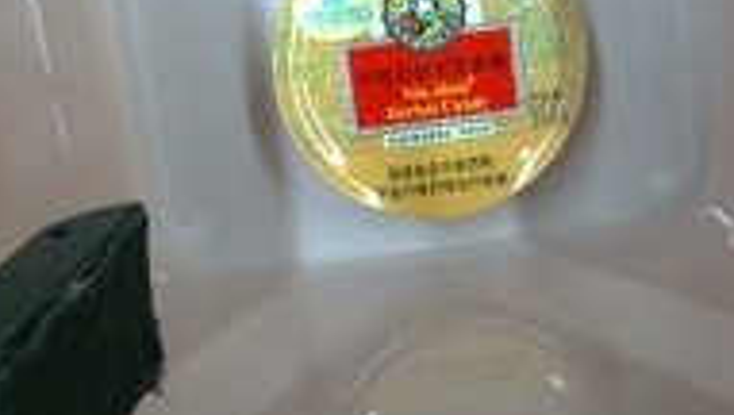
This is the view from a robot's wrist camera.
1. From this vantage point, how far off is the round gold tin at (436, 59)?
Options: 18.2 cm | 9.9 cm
18.2 cm
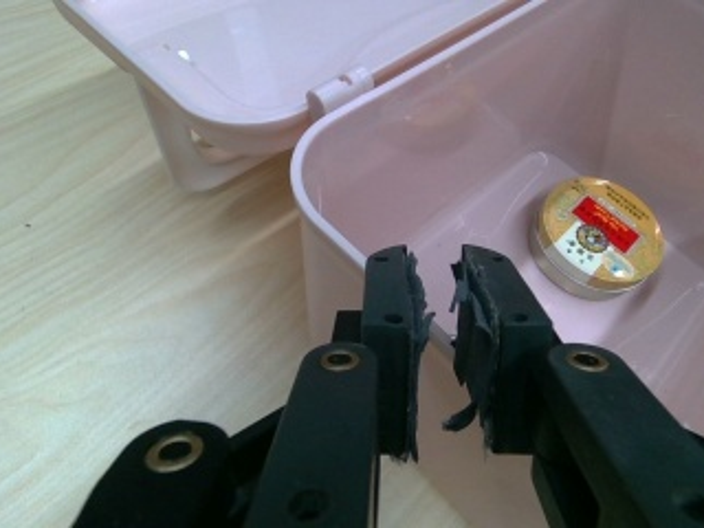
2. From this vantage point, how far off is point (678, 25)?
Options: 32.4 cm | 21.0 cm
21.0 cm
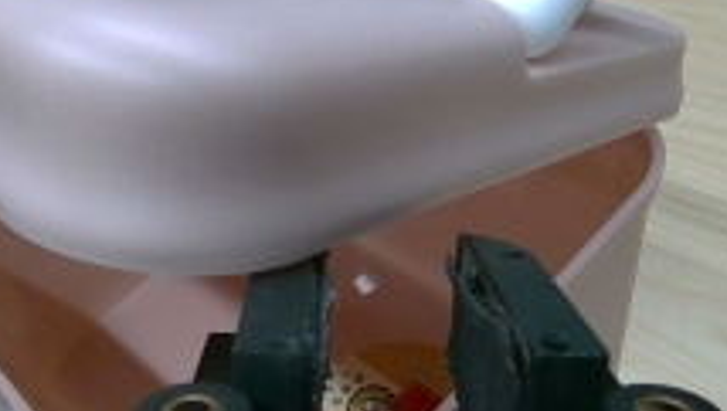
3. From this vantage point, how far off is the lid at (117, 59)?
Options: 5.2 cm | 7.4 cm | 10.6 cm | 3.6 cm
7.4 cm
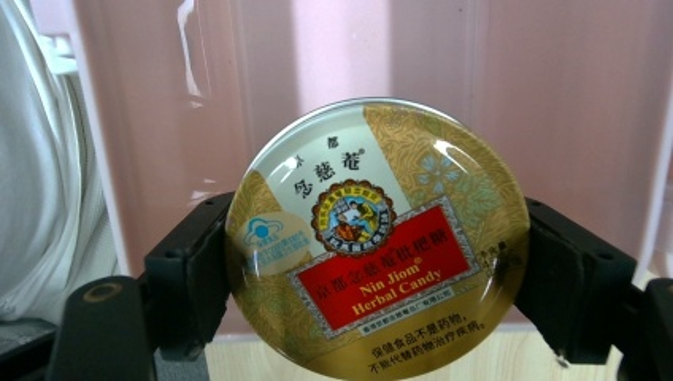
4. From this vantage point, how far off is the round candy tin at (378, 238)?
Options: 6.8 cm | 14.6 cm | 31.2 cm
6.8 cm
